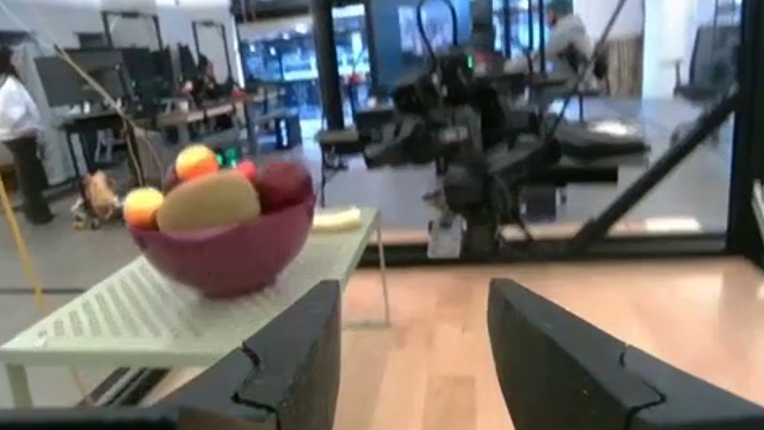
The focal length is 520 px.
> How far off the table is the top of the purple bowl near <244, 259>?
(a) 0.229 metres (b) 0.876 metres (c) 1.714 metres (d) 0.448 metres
(a)
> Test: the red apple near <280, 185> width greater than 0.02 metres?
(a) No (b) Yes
(b)
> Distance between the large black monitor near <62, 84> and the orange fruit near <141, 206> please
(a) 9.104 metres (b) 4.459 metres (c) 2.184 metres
(b)
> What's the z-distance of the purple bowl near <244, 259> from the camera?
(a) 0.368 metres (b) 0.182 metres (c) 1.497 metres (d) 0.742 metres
(a)
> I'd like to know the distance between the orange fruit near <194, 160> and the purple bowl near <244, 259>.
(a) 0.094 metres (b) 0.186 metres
(a)
